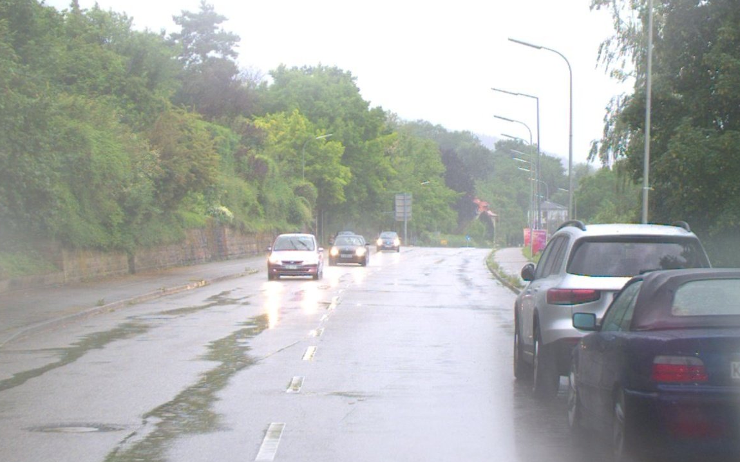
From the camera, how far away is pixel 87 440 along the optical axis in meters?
16.3

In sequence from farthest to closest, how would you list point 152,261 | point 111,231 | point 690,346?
point 152,261
point 111,231
point 690,346

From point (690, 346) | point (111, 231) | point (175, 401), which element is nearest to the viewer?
point (690, 346)

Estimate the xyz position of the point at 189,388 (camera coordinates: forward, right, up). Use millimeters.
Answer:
(21711, -1775, -1546)

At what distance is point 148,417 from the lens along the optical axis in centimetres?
1835

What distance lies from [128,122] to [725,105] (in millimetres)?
19022

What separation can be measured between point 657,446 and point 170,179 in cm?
5791

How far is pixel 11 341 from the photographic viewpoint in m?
31.4

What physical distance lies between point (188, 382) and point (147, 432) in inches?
225

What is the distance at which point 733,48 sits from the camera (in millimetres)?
68523

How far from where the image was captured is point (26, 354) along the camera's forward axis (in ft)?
91.4

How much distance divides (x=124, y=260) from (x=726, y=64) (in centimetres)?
2045

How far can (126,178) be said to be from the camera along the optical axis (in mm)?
62112

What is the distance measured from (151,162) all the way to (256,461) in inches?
2147

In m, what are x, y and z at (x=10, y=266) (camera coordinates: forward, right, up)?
(49.70, -8.12, -0.78)

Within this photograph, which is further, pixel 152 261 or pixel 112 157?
pixel 152 261

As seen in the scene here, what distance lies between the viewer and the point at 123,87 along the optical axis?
244 feet

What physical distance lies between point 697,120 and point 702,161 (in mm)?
3928

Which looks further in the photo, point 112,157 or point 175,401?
point 112,157

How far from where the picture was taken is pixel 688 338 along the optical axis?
13578 millimetres

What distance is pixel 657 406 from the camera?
13574 millimetres

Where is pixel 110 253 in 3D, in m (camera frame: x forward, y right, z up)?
(63.04, -7.43, -0.64)

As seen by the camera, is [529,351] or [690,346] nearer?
[690,346]
